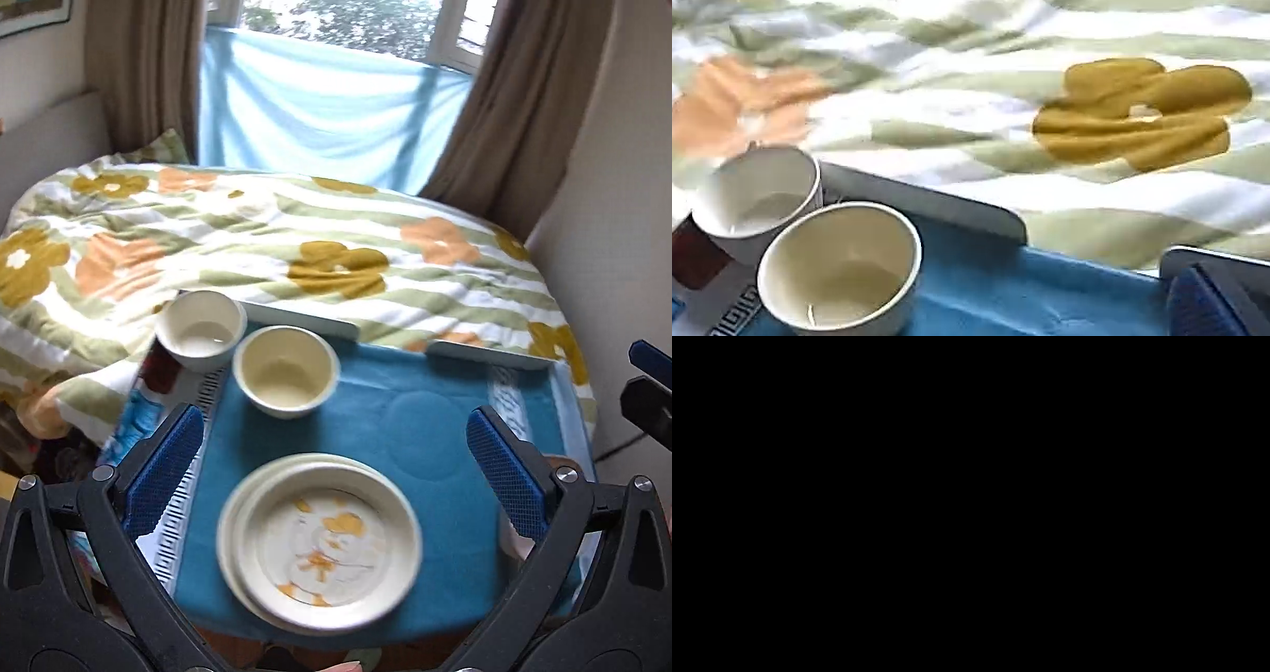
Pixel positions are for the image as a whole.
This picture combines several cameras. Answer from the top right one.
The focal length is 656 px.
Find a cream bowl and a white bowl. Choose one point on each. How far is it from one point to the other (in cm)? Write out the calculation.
Cream bowl: at (837, 272), depth ~ 48.2 cm
White bowl: at (757, 189), depth ~ 58.0 cm
Difference in the image plane ~ 9.4 cm
Depth difference = 58.0 - 48.2 = 9.8 cm
Distance = sqrt(difference in the image plane**2 + depth difference**2) = sqrt(9.4**2 + 9.8**2) = 13.6 cm
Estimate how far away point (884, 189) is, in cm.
55.2
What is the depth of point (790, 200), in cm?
57.4
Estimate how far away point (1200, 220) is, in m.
0.651
